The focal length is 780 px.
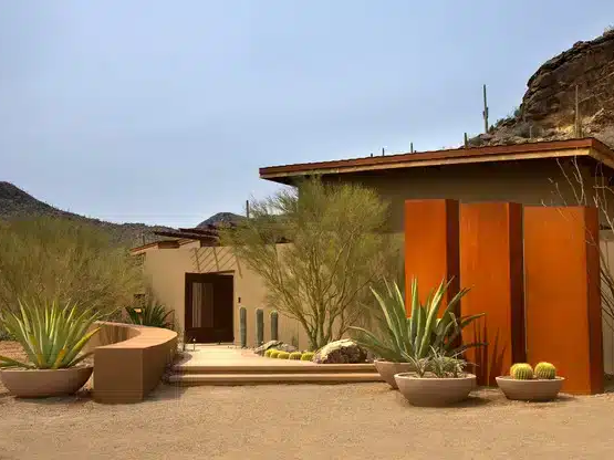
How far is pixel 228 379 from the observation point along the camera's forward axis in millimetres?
12000

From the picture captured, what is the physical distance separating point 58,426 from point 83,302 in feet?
36.7

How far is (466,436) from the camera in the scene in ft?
25.0

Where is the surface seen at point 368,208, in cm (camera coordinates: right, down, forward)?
(127, -44, 1601)

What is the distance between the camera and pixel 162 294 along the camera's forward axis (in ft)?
78.6

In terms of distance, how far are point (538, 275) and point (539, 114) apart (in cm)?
3082

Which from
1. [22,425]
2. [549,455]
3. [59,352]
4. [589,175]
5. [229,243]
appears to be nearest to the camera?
[549,455]

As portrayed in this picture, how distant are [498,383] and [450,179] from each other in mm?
6980

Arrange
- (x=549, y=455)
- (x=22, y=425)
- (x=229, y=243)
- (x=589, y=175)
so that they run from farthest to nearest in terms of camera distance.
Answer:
(x=229, y=243)
(x=589, y=175)
(x=22, y=425)
(x=549, y=455)

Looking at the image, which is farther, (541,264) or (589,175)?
(589,175)

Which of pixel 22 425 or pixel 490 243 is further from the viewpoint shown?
pixel 490 243

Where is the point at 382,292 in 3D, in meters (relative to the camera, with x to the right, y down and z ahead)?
(1.56, 1.30, 16.18)

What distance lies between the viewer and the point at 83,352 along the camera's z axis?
1515 cm

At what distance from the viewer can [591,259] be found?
10686mm

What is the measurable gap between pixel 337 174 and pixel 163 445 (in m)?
11.0

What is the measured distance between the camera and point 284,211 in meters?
17.1

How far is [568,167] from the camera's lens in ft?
48.9

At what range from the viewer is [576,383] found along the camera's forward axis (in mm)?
10407

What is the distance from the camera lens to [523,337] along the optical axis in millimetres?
11074

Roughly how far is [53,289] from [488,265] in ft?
38.4

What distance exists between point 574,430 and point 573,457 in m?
1.33

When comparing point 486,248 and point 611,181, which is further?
point 611,181

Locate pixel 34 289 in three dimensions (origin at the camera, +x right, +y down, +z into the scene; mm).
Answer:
(-6488, 1411, 18636)
